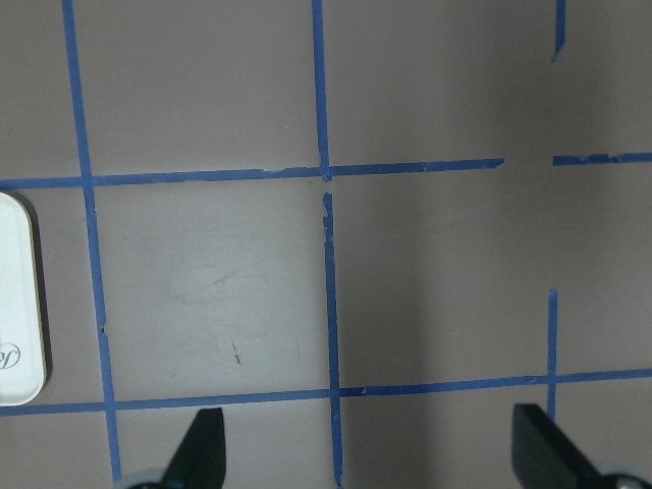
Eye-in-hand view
Compute the depth of point (x=547, y=336) in camera coordinates. Reply in plain English. Answer: Approximately 51.8 cm.
Pick the nearer of point (x=607, y=208) and point (x=202, y=468). Reply in plain English. Answer: The nearer one is point (x=202, y=468).
depth from camera for point (x=73, y=475)
Reply in plain English. Answer: That's 51.6 cm.
Range to point (x=544, y=109)? Reply in plain English. Answer: Close to 48.5 cm.
Range to point (x=307, y=88)? Reply in plain English. Answer: About 47.2 cm.
Tell me how far it is between point (x=73, y=475) and point (x=544, y=109). Reply in plain English. Answer: Best guess: 64.0 cm.
What's the range from the camera to point (x=632, y=384)? Reply in plain English. Answer: About 53.0 cm.
